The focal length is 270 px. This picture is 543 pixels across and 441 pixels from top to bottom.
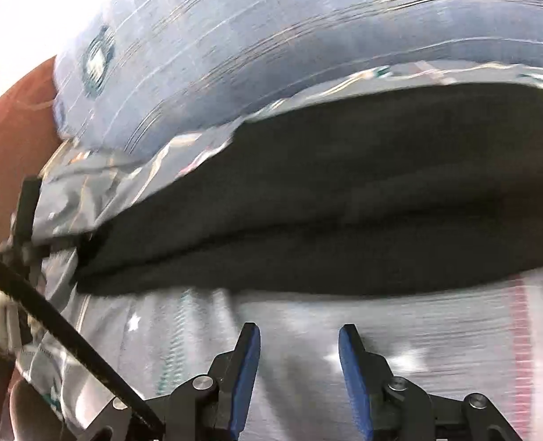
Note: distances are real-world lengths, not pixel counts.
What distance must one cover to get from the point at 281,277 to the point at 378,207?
0.07 metres

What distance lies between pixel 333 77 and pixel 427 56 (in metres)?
0.15

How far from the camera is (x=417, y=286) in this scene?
0.414 ft

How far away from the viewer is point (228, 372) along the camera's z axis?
0.272 feet

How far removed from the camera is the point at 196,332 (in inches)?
6.82

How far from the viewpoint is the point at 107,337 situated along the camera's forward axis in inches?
8.83

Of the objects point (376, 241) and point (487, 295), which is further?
point (376, 241)

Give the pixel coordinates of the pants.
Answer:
(368, 202)

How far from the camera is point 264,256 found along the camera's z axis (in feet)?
0.58

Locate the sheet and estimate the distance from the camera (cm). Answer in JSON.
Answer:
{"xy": [457, 375], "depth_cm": 8.9}

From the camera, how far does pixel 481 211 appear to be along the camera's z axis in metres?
0.12

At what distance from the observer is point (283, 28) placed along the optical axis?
1.130 ft

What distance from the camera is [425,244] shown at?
13.3cm

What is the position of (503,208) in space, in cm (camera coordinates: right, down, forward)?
(13.3, -1.2, 11.7)

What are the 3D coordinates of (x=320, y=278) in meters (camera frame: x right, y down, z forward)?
(0.028, 0.033, 0.154)

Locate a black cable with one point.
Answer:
(31, 293)

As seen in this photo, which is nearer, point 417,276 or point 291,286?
point 417,276

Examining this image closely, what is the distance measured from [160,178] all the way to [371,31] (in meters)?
0.39

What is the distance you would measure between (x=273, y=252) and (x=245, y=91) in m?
0.34

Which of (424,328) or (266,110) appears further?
(266,110)
